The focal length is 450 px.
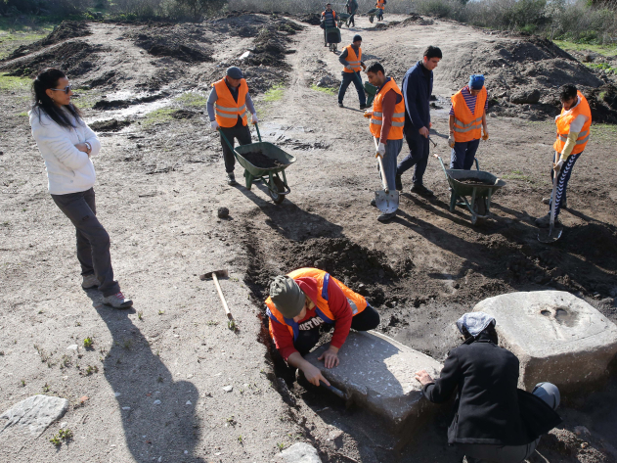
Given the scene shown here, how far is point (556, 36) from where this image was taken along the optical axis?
22.0 meters

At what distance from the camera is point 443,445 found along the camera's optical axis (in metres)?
3.08

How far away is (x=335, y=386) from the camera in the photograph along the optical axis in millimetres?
3213

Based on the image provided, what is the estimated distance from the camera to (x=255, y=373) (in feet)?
10.5

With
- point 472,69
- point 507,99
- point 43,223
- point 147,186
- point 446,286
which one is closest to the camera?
point 446,286

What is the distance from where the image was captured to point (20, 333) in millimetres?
3673

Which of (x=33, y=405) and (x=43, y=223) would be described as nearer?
(x=33, y=405)

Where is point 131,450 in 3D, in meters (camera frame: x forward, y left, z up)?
(2.66, 1.03, -1.28)

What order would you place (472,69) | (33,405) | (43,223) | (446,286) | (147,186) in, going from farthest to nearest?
(472,69)
(147,186)
(43,223)
(446,286)
(33,405)

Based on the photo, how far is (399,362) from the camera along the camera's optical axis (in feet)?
10.9

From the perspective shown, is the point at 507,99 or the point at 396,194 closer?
the point at 396,194

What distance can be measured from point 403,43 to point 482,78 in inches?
526

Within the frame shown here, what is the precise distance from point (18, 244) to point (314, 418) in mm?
4100

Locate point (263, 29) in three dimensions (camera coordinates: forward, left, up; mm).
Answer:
(22239, 2204, 9958)

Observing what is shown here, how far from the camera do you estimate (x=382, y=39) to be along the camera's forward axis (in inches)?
782

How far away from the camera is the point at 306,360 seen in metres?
3.25

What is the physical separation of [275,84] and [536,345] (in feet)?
39.3

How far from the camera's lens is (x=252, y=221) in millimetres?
5912

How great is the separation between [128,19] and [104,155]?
2501 cm

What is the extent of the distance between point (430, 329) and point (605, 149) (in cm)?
633

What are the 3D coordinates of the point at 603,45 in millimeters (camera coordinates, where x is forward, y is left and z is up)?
(19113, -13012, 8184)

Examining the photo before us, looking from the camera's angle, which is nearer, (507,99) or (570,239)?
(570,239)

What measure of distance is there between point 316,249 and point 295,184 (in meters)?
2.17
